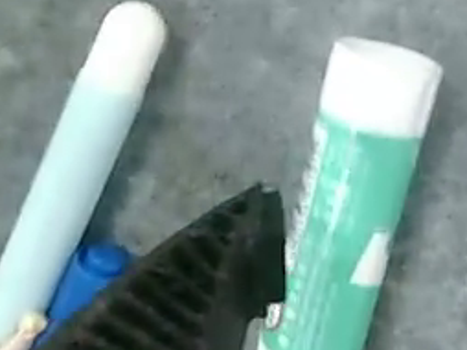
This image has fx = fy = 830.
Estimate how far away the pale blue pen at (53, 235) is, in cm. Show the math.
Real size ~ 1.1 cm
Endpoints: (18, 220), (77, 246)
Apparent size = sqrt((77 - 18)**2 + (246 - 220)**2) = 64 px
Distance = focal length * real size / apparent size = 830 * 1.1 / 64 = 14.3 cm
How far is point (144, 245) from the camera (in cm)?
16.4
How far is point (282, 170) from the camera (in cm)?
15.9
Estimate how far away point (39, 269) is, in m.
0.153
